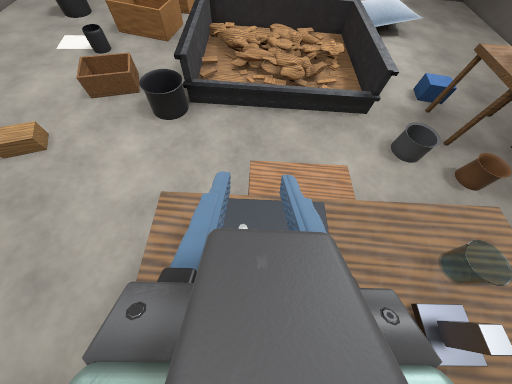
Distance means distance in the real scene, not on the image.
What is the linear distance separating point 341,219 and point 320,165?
0.582 meters

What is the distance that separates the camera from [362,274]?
0.547 meters

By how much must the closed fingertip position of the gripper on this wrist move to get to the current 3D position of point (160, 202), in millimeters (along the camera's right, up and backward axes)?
(-284, -39, -442)

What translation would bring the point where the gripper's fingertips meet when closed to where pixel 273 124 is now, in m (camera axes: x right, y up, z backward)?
(0.160, 0.608, -1.703)

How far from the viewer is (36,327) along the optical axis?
105.3cm

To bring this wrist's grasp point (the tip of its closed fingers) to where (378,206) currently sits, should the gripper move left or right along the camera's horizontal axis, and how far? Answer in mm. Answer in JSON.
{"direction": "right", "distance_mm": 389}

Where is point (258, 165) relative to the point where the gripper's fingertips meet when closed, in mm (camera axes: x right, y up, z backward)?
(14, 137, -950)

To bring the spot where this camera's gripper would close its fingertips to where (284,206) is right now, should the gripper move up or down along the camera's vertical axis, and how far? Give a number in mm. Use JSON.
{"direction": "down", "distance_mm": 18}

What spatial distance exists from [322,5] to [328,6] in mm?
71

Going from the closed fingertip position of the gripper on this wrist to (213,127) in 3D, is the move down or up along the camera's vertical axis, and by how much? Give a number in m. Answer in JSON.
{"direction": "up", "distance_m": 0.560}

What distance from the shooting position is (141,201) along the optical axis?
1425 millimetres

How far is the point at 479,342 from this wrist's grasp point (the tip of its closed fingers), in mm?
573

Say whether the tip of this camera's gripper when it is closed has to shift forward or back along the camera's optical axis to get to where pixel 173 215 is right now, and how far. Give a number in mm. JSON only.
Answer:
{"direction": "forward", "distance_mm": 425}

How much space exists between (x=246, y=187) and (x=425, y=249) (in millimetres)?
1113

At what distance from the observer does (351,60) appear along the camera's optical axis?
226.1 cm

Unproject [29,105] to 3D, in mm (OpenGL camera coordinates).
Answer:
(-1981, 757, -1794)

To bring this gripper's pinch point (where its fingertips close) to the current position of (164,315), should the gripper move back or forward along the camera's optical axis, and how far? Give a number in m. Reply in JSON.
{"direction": "back", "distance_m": 0.116}

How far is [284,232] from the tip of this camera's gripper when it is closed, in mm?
120

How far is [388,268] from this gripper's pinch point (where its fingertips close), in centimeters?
57.4

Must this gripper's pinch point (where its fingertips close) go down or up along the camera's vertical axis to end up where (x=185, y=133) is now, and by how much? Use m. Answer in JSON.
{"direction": "up", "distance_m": 0.492}
